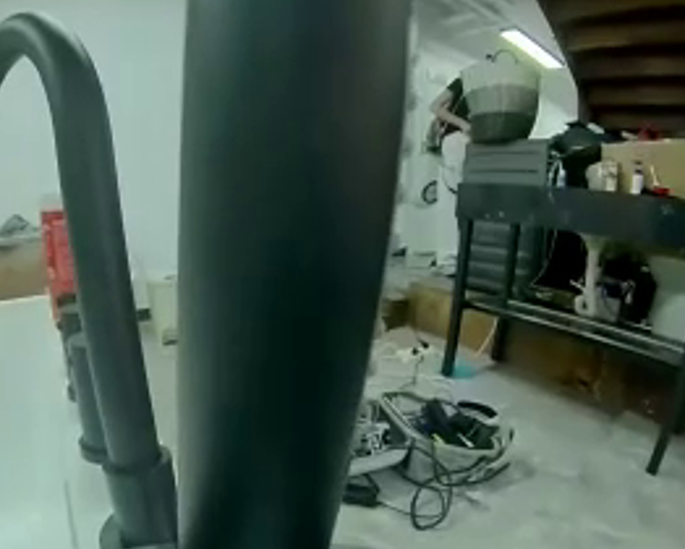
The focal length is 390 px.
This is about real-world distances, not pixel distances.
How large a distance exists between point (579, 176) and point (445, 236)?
2.384 metres

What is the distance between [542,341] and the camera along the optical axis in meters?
2.710

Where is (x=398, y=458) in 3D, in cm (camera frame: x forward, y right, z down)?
(136.2, 22.5, 65.6)

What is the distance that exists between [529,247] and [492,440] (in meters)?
1.798

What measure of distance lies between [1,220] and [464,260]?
356.0 cm

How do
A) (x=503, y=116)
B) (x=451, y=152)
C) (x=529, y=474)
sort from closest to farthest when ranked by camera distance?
(x=529, y=474) → (x=503, y=116) → (x=451, y=152)

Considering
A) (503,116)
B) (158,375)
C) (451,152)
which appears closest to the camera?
(158,375)

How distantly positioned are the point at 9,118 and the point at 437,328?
4.034 m

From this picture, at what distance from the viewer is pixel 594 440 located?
1.860m

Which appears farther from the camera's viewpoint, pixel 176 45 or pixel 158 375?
pixel 176 45

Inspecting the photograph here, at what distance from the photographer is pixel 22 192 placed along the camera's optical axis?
2692 millimetres

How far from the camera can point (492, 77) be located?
10.333 feet

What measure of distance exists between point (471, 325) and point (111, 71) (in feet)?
12.290

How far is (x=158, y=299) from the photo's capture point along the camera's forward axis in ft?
9.432

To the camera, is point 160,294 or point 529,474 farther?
point 160,294

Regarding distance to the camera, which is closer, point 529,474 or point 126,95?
point 529,474

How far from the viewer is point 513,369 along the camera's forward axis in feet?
8.972

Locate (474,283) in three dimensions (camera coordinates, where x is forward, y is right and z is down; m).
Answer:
(3.160, 1.029, 0.056)

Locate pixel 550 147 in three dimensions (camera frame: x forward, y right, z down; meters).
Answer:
(2.924, 1.547, -0.954)

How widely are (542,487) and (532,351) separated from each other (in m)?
1.436

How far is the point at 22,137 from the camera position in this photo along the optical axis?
2.641m

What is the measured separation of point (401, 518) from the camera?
121.5 centimetres

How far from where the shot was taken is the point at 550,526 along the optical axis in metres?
1.226
